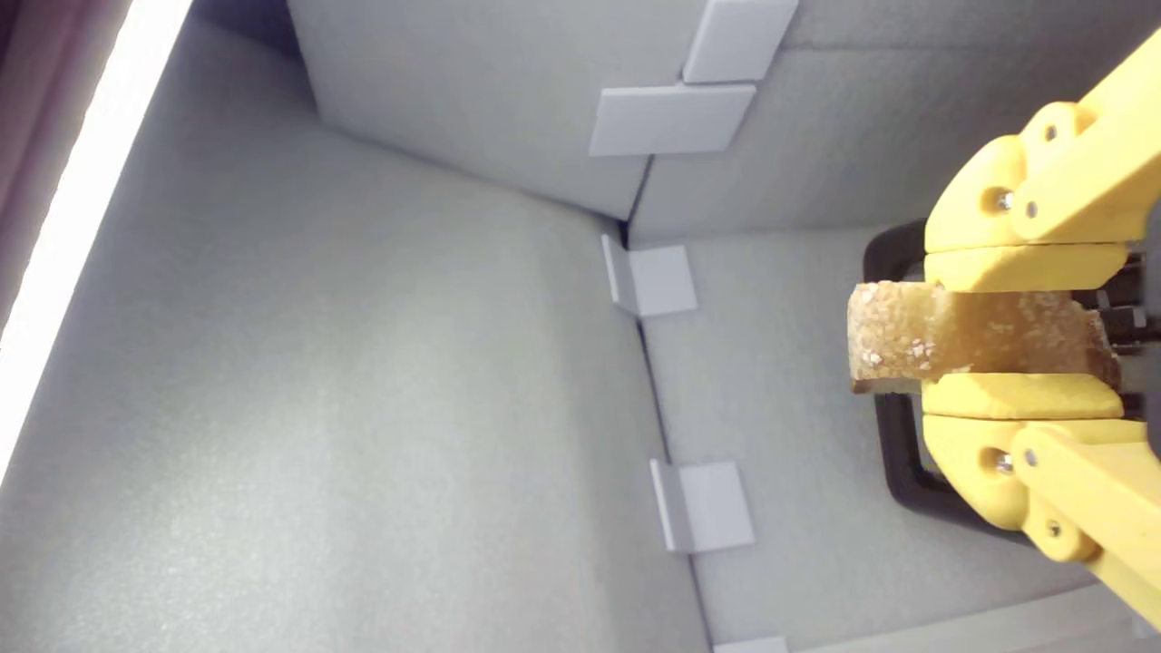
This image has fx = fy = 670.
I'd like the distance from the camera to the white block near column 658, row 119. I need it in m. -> ~0.570 meters
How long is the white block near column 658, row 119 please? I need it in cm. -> ~12.9 centimeters
